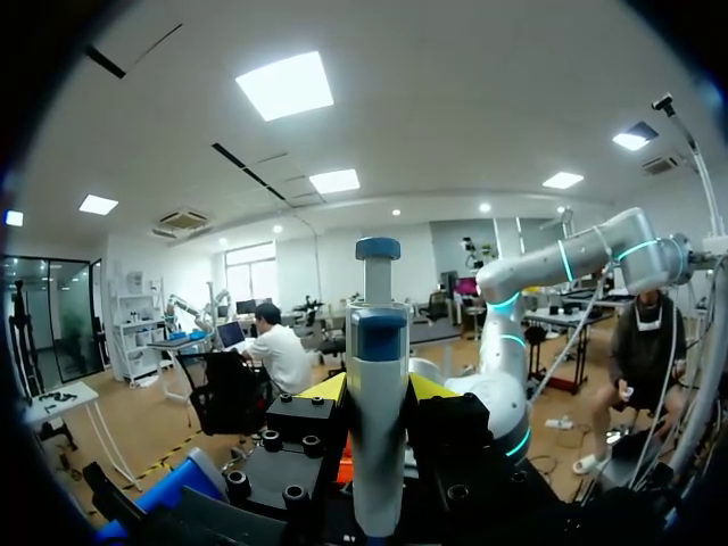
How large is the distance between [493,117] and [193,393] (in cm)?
323.1

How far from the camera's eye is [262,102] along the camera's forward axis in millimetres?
1231

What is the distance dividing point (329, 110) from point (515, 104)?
64.38 inches

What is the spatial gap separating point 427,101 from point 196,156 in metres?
2.181

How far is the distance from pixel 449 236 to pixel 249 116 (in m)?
4.903

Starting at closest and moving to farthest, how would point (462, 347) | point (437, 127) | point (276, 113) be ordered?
point (276, 113), point (437, 127), point (462, 347)

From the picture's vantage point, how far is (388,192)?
3.665 m

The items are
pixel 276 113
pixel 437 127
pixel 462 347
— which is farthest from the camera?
pixel 462 347

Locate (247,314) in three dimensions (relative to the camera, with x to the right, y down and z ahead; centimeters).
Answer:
(-296.9, 69.2, 501.6)

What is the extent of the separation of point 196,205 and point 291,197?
4.900ft

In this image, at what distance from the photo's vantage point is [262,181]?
8.488ft

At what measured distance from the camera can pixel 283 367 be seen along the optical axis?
1.677 m

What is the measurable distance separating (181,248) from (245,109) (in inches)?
174.84

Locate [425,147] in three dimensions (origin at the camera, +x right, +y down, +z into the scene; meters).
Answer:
(0.560, -1.531, 2.340)

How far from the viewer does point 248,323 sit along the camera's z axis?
13.559ft

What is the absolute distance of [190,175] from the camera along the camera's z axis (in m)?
1.884

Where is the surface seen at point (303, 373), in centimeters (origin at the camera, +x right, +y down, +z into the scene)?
(-57.0, 70.1, 175.5)

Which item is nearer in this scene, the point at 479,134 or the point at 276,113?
the point at 276,113

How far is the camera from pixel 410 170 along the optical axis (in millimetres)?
2925

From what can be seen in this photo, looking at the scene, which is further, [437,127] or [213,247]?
[213,247]

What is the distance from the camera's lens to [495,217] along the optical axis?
5.312 m

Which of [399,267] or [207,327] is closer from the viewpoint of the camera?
[207,327]

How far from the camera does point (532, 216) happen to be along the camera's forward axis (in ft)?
16.966
